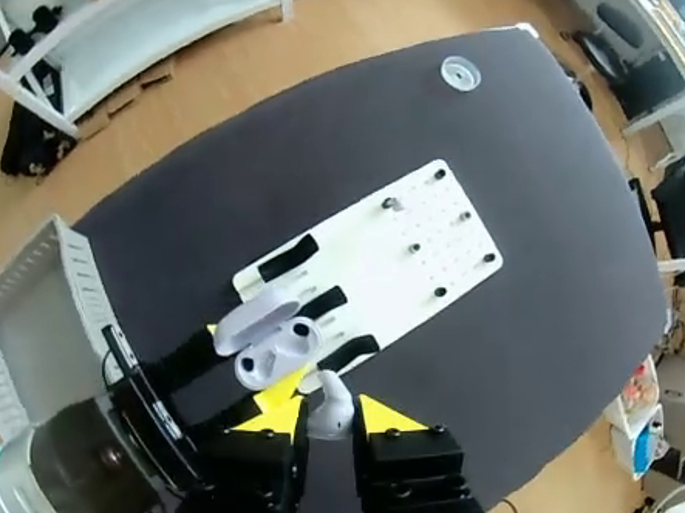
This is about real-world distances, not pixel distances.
Say how far point (119, 155) is from point (294, 141). Reply in plain English.
=> Looks like 118.9 centimeters.
Looking at this photo, is point (246, 334) farther from the camera than point (558, 238)?
=> no
Roughly how much farther back than point (121, 453) is point (146, 152)? Reply in plain English.
=> Depth difference is 100.7 centimeters.
Figure out whether point (294, 141) or point (149, 73) is nearer the camera. Reply in plain English.
=> That's point (294, 141).
Find the real distance, not the image one, between point (558, 238) and point (149, 73). Reply in plain English.
=> They're about 162.1 centimeters apart.
